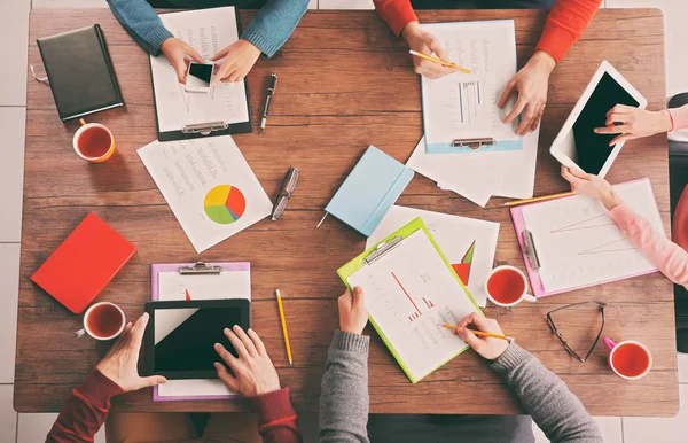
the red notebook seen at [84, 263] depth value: 171 cm
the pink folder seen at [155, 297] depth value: 171 cm
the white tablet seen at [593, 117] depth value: 175 cm
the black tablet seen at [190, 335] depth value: 168 cm
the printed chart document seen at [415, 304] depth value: 170 cm
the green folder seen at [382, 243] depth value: 171 cm
